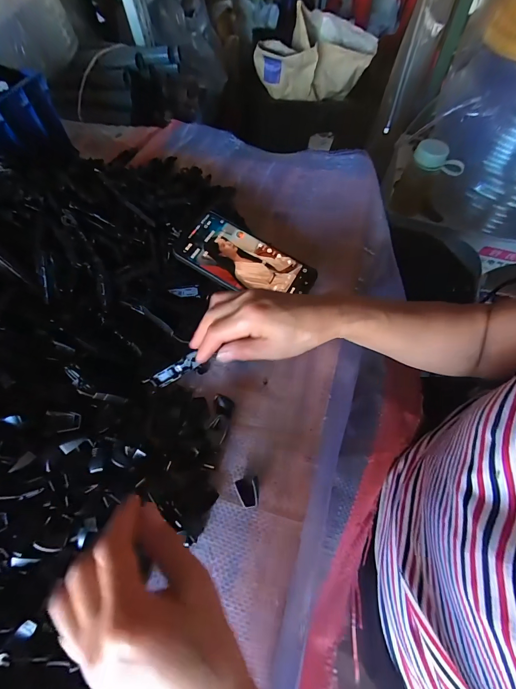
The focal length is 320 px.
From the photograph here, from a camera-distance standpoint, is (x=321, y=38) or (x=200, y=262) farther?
(x=321, y=38)

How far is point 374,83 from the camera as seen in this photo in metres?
1.08

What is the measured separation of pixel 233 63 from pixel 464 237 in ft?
3.08

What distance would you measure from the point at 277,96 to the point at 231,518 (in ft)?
3.83

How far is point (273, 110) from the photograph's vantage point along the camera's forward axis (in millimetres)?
1019

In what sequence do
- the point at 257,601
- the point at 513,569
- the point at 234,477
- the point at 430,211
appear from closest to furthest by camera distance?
the point at 513,569
the point at 257,601
the point at 234,477
the point at 430,211

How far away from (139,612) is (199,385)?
19.4cm

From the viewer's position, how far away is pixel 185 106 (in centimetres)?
92.2

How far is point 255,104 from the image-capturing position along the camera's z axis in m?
1.02

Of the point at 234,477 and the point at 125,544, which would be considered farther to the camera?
the point at 234,477

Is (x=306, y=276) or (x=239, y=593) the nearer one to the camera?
(x=239, y=593)

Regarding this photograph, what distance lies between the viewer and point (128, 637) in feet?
0.53

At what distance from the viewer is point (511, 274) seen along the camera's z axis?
0.82 m

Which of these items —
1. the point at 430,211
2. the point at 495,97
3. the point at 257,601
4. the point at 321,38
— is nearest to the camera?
the point at 257,601

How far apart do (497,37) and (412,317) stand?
0.58 m

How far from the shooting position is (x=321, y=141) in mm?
1099

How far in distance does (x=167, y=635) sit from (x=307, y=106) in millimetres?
1280

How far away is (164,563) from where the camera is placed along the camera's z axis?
0.20 m

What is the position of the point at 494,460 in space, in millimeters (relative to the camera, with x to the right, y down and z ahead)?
(157, 76, 223)

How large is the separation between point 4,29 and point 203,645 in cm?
92.8

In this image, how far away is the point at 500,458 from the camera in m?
0.22

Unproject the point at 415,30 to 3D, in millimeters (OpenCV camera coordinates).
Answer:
(410, -825, 803)

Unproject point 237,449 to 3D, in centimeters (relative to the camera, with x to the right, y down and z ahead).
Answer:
(-2.0, 9.8, 31.1)
